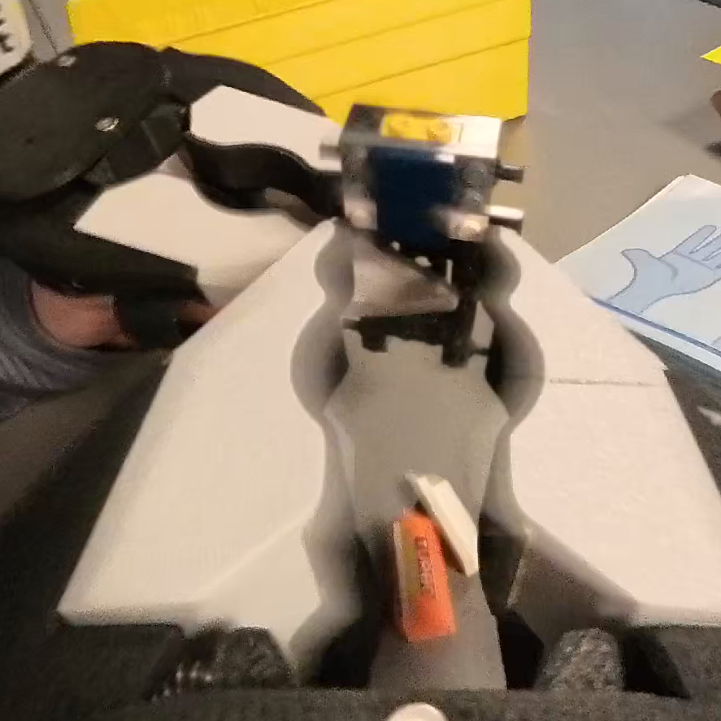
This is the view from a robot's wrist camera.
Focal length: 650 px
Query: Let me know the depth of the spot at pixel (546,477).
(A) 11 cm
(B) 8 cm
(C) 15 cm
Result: (B)
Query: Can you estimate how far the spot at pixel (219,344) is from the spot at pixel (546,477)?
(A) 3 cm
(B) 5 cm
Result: (B)
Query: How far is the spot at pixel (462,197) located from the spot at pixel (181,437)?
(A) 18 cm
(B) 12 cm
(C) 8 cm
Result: (C)
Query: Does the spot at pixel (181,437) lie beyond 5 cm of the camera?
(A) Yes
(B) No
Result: (A)
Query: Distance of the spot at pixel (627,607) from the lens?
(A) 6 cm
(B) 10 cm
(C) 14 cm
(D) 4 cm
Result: (A)
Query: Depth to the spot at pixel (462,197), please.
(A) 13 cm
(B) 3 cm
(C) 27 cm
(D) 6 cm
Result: (A)
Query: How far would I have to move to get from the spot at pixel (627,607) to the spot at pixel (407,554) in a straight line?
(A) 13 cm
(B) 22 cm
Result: (A)
